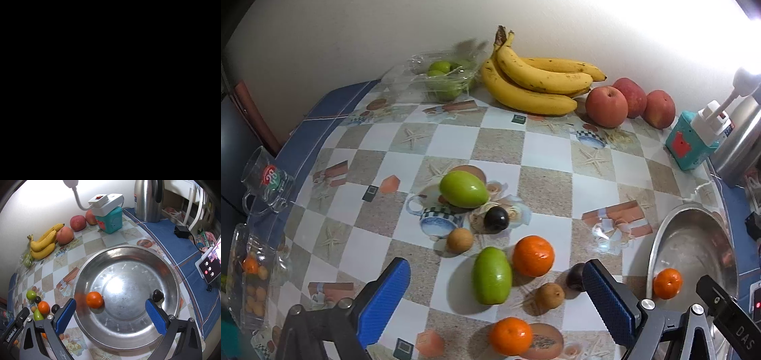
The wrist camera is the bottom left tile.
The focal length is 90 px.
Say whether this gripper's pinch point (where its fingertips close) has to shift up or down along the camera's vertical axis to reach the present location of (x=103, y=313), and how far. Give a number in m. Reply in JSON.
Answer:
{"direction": "down", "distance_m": 0.047}

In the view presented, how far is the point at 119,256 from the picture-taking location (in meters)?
0.21

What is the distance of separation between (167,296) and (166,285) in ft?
0.09

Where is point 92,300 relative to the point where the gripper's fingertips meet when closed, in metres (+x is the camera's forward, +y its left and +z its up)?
(0.030, 0.035, -0.013)

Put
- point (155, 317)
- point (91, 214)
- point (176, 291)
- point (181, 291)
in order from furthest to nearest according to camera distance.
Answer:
1. point (91, 214)
2. point (181, 291)
3. point (176, 291)
4. point (155, 317)

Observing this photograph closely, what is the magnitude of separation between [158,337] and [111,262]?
200 millimetres

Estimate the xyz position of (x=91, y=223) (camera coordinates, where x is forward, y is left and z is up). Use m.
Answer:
(0.309, 0.079, 0.219)

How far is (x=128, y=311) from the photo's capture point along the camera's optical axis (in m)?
0.17

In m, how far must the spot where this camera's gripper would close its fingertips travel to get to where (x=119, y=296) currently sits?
0.06

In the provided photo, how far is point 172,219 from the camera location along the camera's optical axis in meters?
0.30

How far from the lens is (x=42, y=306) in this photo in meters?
0.17

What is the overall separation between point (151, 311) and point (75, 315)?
13.9 cm

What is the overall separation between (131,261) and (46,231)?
444mm

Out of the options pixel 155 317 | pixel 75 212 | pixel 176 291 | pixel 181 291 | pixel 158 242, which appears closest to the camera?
pixel 155 317

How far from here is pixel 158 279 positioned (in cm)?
18.0

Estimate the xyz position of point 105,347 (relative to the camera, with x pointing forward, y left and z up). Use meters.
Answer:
(0.114, 0.007, -0.132)

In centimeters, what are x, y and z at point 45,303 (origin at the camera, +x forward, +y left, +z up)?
(18.1, 18.4, -8.1)

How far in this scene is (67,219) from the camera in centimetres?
31.1

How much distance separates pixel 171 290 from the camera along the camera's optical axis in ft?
0.49

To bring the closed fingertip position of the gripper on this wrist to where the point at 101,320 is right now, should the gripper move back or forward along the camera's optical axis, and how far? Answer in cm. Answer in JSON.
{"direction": "forward", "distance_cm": 3.7}

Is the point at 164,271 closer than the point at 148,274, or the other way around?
the point at 164,271

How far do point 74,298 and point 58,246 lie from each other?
0.866 ft

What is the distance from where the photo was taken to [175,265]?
0.19 meters

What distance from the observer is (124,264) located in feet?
0.70

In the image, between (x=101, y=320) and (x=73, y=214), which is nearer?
(x=101, y=320)

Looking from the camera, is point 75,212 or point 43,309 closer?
point 43,309
